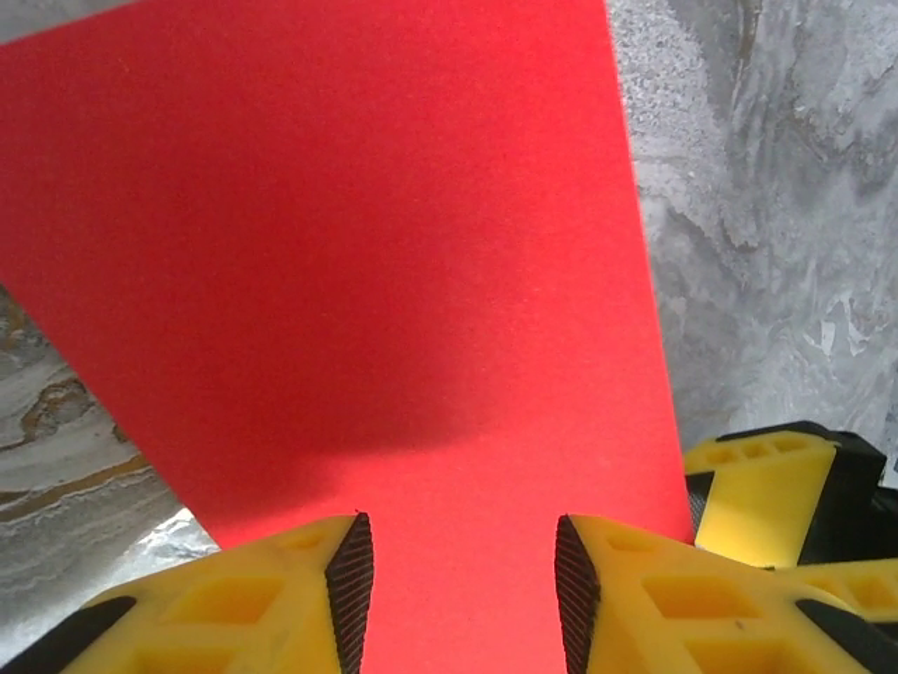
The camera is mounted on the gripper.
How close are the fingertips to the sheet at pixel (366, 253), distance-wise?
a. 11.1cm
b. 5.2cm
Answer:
b
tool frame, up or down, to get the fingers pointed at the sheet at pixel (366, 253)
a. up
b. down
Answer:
a
